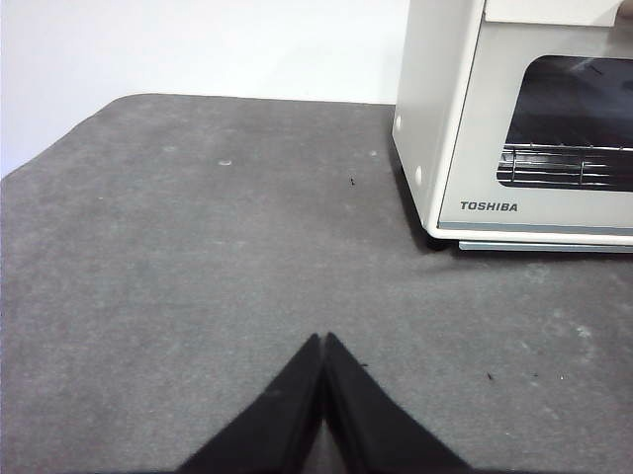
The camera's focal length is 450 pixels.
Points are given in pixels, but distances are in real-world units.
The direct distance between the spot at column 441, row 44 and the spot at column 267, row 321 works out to 23 cm.
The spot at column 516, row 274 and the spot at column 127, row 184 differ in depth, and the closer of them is the spot at column 516, row 274.
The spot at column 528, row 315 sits 32 cm from the camera.
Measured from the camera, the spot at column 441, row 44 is 31 cm away.
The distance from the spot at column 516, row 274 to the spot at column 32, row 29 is 74 cm.
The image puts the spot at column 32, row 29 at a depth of 66 cm.
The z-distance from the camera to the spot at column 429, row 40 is 35 cm.
